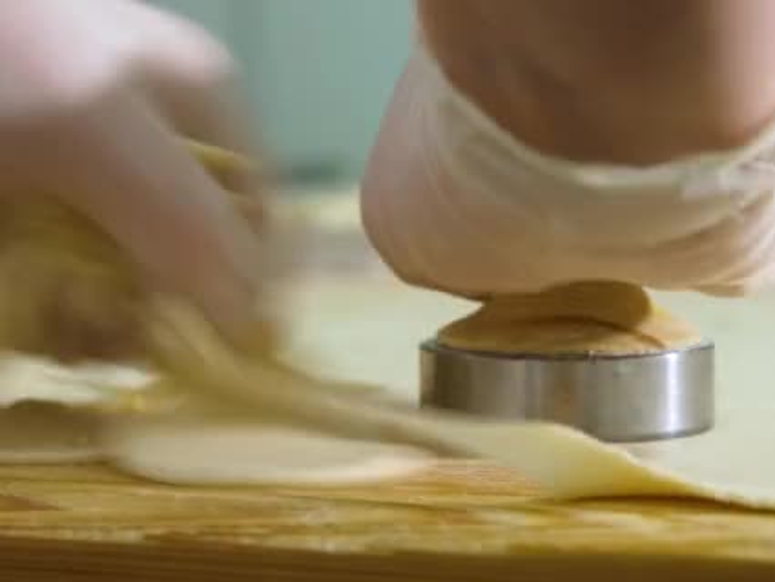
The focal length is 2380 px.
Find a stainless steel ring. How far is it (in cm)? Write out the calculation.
Pixel: (577, 391)
Opposite edges: (420, 380), (712, 398)
Size in the image = √((712 − 420)² + (398 − 380)²) = 293 px
Physical size ≈ 6.6 cm
Depth = focal length × physical size / size in the image = 2380 × 6.6 / 293 = 53.6 cm
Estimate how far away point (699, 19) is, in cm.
45.2
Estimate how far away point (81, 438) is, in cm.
53.6
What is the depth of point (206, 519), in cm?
46.6
